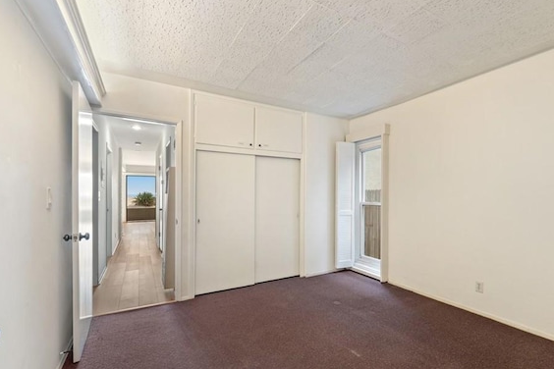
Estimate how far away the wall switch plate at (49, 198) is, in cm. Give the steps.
Endpoints: (49, 187), (49, 210)
Physical size ~ 15.0 cm
Size in the image = 210 - 187 = 23 px
Focal length ~ 270 px
Depth = focal length * physical size / size in the image = 270 * 15.0 / 23 = 176.1 cm
